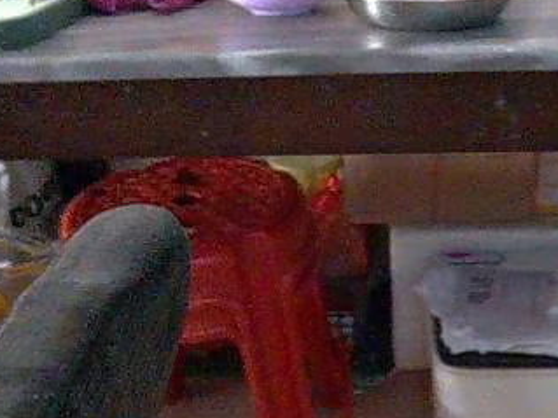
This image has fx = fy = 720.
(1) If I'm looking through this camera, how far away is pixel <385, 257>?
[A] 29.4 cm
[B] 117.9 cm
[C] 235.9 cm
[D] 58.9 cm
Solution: [B]
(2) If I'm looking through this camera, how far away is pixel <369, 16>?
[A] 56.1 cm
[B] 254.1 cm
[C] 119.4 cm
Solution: [A]
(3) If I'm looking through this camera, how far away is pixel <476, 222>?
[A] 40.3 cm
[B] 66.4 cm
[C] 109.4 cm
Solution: [C]
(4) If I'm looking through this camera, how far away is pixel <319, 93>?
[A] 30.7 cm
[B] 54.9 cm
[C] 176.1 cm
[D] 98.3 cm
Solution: [B]
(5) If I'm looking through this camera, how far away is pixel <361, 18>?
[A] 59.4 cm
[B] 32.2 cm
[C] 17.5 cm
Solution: [A]
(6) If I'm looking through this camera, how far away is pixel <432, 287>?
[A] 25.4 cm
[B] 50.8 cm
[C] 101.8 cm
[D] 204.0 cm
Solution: [C]
